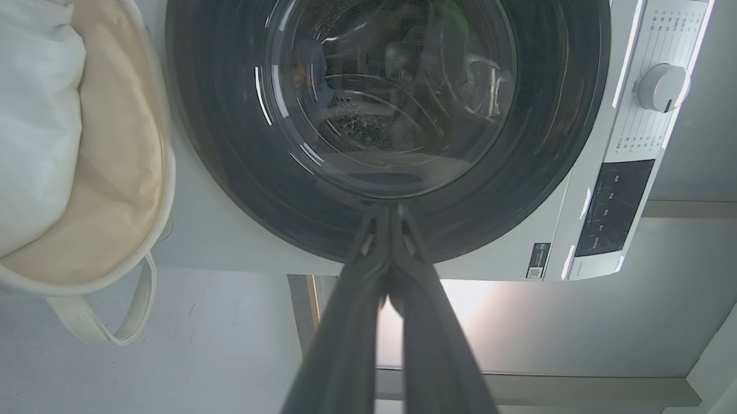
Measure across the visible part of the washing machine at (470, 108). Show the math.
Physical span ≈ 64.0 cm
Endpoints: (176, 108), (680, 108)
Span in pixels = 680 − 176 = 504 px
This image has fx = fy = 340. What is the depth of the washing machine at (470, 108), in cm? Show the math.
Distance = focal length × physical span / span in pixels = 340 × 64.0 / 504 = 43.2 cm
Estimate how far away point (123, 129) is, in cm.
40.9
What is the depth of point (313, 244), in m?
0.48
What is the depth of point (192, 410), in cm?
83.8
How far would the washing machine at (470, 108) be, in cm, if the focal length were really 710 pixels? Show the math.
Distance = focal length × physical span / span in pixels = 710 × 64.0 / 504 = 90.2 cm
